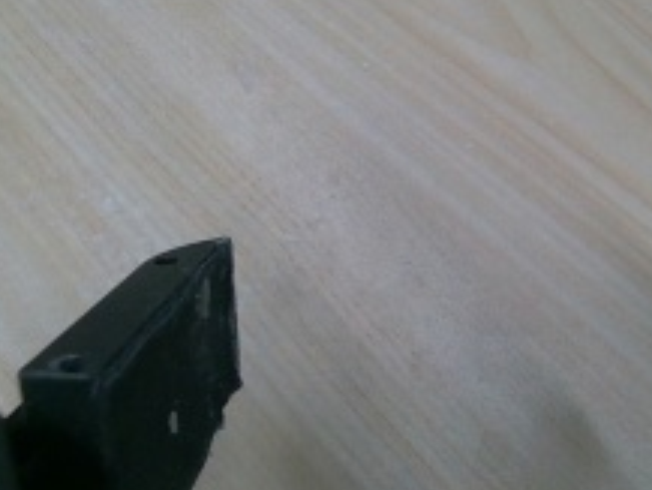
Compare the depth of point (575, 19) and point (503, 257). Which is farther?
Point (575, 19) sits farther back.
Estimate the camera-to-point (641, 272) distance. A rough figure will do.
The camera is 14 cm from point (641, 272).
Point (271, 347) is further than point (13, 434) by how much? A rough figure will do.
It's 6 cm farther away.
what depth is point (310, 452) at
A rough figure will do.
Estimated at 12 cm.
